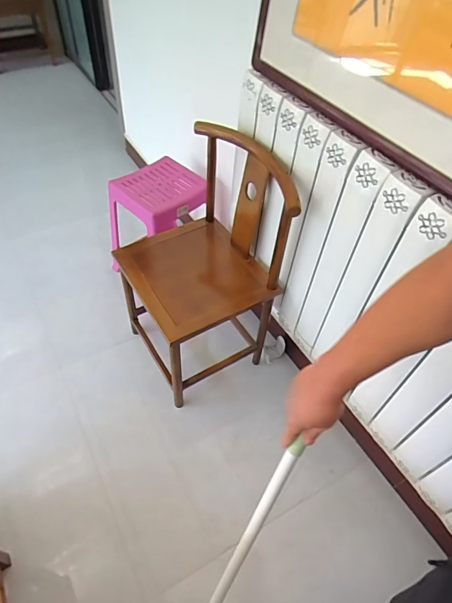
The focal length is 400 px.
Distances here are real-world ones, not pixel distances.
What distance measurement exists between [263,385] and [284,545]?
0.53 m

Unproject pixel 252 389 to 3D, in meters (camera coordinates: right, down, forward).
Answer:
(0.098, 0.331, 1.505)

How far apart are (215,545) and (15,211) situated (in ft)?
6.08

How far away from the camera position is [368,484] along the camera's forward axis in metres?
1.31

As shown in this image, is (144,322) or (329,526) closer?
(329,526)

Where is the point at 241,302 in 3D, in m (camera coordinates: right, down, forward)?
(0.045, 0.003, 1.195)

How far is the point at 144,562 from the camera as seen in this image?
111.6 centimetres

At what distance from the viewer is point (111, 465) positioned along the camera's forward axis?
124.1 cm

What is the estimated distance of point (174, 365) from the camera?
122.7 centimetres

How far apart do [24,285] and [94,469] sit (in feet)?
3.50

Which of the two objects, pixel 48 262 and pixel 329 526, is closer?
pixel 329 526

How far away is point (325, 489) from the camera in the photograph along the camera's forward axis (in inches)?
52.10

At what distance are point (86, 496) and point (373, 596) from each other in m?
0.86

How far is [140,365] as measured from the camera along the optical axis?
1.49 meters

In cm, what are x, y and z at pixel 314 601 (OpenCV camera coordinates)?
(23.7, 80.9, 107.6)

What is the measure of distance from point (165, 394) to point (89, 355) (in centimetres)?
33.6

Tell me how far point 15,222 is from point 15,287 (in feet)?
1.16

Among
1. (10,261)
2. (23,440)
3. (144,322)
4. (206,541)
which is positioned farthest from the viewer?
(10,261)

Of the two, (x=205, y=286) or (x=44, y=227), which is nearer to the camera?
(x=205, y=286)

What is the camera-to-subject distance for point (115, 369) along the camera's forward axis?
145.7cm

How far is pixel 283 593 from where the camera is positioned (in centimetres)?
107.7

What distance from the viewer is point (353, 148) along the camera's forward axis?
815 millimetres

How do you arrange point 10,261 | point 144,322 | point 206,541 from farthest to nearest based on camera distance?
point 10,261 → point 144,322 → point 206,541
